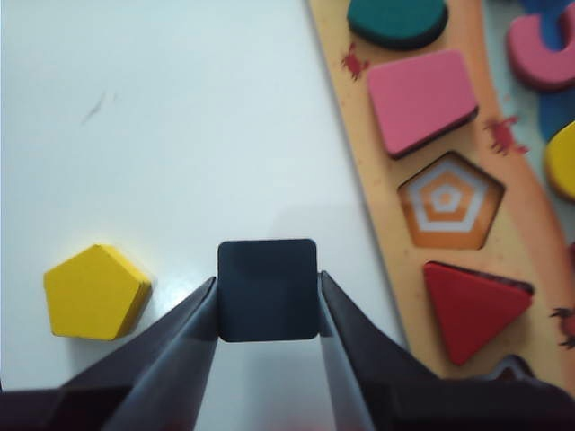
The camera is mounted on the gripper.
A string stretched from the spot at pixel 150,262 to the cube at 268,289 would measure 5.9 cm.
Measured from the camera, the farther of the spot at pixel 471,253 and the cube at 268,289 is the spot at pixel 471,253.
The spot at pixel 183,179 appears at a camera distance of 16.4 cm.
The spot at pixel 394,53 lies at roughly 15.3 cm from the camera.
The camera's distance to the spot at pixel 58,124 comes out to 16.6 cm.
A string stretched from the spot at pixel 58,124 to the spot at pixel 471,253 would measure 16.8 cm.
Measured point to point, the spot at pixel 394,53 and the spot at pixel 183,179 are 9.4 cm apart.
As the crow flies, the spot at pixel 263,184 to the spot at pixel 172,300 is 5.8 cm.
